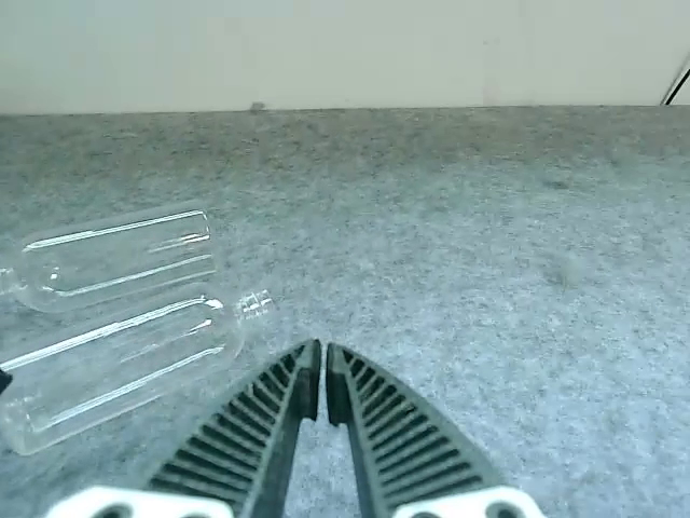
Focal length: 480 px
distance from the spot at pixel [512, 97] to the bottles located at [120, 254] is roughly 35.8 cm
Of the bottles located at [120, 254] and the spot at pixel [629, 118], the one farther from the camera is the spot at pixel [629, 118].
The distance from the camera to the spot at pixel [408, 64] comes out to 41.5 cm.
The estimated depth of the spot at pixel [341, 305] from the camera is 25.9 cm.
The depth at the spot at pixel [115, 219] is 30.3 cm.
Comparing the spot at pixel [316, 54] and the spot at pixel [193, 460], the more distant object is the spot at pixel [316, 54].
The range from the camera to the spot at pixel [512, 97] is 44.9 cm.
